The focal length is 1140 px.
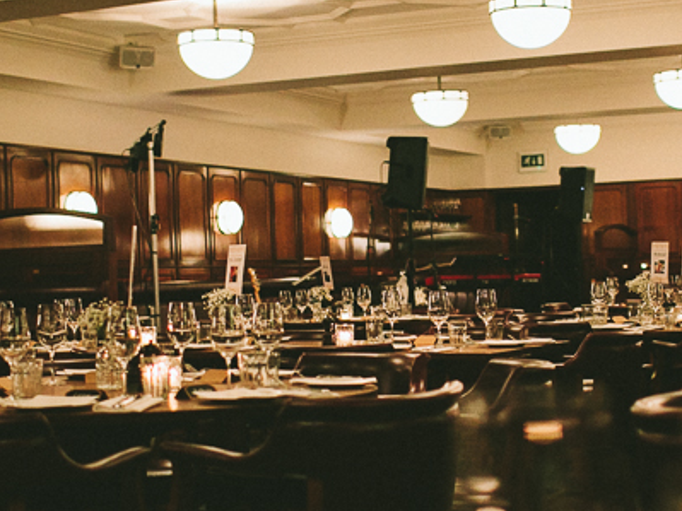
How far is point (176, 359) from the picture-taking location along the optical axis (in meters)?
4.67

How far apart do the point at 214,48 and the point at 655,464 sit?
7.31 metres

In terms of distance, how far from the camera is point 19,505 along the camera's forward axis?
9.47ft

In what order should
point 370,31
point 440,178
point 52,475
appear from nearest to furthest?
1. point 52,475
2. point 370,31
3. point 440,178

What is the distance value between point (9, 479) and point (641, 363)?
4.88m

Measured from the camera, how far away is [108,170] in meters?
13.3

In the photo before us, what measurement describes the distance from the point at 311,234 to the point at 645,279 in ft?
23.1

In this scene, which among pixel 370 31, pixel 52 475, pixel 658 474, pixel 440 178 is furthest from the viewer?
pixel 440 178

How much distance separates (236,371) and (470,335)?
3.06m

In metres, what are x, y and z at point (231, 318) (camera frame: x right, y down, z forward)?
(-0.65, 0.39, 6.97)

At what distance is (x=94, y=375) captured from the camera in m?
4.69

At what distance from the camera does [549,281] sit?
16.3 m

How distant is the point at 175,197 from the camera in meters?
14.0

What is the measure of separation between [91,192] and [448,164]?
7160 mm

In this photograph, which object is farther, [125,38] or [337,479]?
[125,38]

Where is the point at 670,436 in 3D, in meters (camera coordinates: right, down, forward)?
(0.60, 0.33, 2.04)

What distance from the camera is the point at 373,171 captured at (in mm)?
17948

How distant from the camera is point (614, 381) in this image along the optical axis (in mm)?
6237

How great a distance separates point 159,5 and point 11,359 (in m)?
6.99

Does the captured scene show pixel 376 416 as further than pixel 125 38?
No

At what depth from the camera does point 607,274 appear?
17137 mm

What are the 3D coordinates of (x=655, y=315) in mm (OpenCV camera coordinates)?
(2501, 474, 8918)

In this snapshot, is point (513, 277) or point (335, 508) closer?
point (335, 508)
